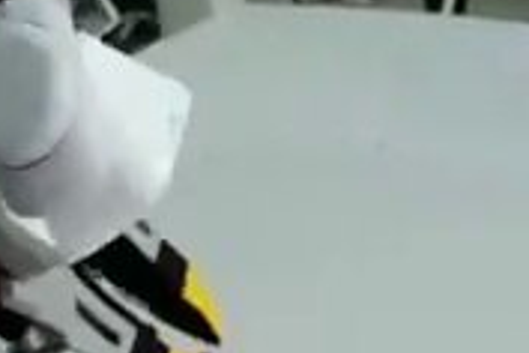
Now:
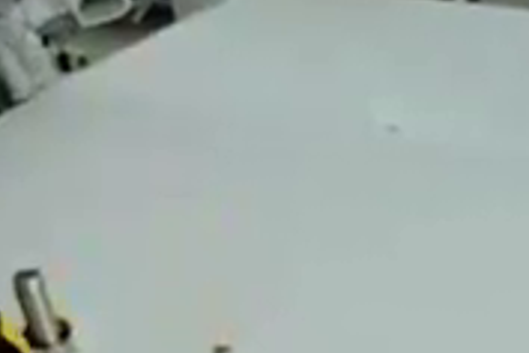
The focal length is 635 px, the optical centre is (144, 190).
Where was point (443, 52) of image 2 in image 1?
[433, 64]
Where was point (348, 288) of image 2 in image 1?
[337, 300]
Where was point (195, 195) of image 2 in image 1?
[184, 210]
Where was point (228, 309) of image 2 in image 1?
hidden
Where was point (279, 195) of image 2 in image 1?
[267, 209]
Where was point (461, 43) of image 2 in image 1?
[451, 55]
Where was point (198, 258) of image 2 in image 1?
hidden
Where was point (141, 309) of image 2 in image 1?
hidden
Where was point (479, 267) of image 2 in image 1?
[468, 277]
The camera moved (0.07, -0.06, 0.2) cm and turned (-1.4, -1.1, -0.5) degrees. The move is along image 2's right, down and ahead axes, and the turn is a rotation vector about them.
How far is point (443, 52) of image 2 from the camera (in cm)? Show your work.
Match in image 1: (433, 64)
Lens distortion: too large to triangulate
Depth ≈ 81.1 cm
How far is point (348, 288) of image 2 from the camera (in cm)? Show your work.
Match in image 1: (337, 300)
Lens distortion: too large to triangulate
Depth ≈ 42.2 cm
